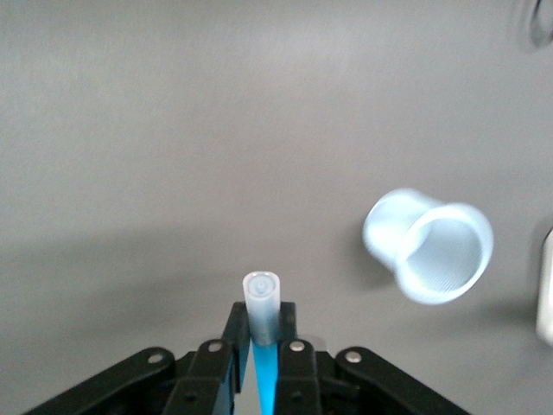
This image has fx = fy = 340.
[INFO] the blue marker @ (263, 302) distance to camera: 139 mm.
[INFO] measured depth of pixel (232, 190): 359 mm.
[INFO] the blue cup @ (430, 245) depth: 385 mm.
[INFO] pixel (333, 133) depth (from camera): 361 mm.
[INFO] pixel (213, 144) z-depth: 346 mm.
